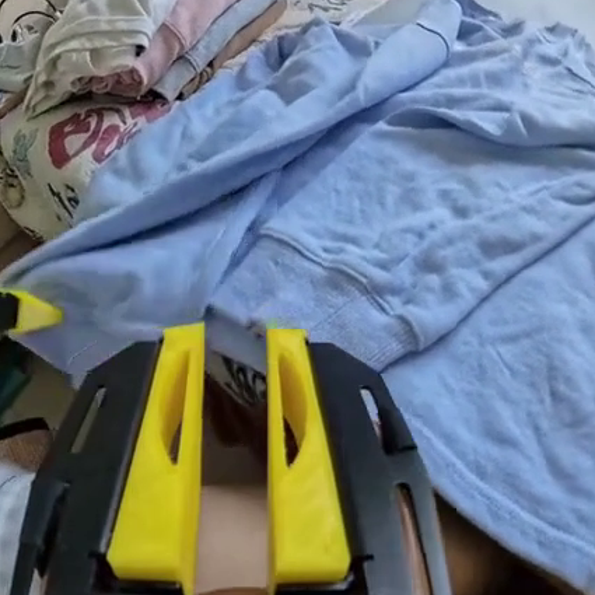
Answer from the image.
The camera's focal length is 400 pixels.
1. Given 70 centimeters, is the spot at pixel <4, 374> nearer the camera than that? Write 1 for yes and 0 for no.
0
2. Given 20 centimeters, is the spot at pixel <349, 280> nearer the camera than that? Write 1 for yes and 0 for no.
0
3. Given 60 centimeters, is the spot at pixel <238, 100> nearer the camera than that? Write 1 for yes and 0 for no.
1
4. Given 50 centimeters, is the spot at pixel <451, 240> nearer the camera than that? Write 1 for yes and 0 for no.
1
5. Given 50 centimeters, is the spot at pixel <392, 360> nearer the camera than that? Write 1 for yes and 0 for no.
1
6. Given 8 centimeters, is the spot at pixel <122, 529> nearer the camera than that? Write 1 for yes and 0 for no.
1
